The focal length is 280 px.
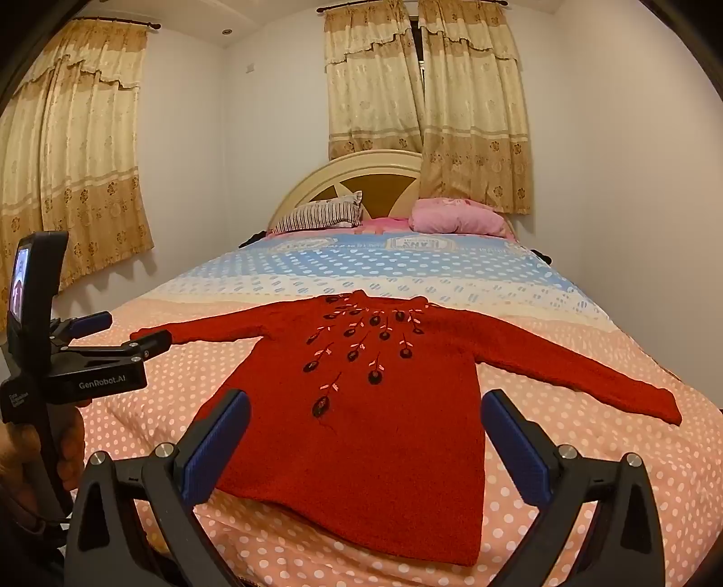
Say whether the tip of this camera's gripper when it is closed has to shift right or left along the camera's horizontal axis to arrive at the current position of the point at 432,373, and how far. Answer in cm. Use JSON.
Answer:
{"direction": "right", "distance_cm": 9.4}

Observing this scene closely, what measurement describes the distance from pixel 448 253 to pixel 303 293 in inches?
23.61

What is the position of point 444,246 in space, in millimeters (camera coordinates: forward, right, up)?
(1159, 354, 287)

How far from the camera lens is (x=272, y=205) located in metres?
2.166

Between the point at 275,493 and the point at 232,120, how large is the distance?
2835 mm

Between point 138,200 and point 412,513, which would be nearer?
point 412,513

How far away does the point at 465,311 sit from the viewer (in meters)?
0.517

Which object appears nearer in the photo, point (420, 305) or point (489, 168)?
point (420, 305)

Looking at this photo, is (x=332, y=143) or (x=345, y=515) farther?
(x=332, y=143)

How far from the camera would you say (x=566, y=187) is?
1.517 m

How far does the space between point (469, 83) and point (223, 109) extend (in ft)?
7.153

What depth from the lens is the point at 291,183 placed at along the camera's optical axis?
205.8 cm

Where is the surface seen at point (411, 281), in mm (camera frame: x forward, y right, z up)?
(740, 130, 81)

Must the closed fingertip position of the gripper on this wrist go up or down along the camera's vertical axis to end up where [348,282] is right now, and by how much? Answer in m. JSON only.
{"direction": "up", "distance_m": 0.116}

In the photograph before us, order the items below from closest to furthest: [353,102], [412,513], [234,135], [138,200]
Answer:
1. [412,513]
2. [138,200]
3. [353,102]
4. [234,135]

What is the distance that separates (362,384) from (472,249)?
0.952 metres

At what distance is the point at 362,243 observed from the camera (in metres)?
1.249

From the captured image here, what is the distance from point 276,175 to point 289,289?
177.7 cm

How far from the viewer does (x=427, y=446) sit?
26.4 centimetres

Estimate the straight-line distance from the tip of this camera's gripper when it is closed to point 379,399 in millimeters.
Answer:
216

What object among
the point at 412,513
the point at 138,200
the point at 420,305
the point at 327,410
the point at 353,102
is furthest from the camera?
the point at 353,102

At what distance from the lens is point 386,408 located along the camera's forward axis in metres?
0.318

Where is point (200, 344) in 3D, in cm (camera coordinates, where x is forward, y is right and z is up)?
(49.6, -33.0, -6.5)

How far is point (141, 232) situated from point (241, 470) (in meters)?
1.917

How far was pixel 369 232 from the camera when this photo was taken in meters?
1.503

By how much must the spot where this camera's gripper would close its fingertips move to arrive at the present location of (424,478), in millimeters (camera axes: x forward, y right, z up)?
(101, 58, -124)

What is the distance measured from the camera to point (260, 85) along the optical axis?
5.724 ft
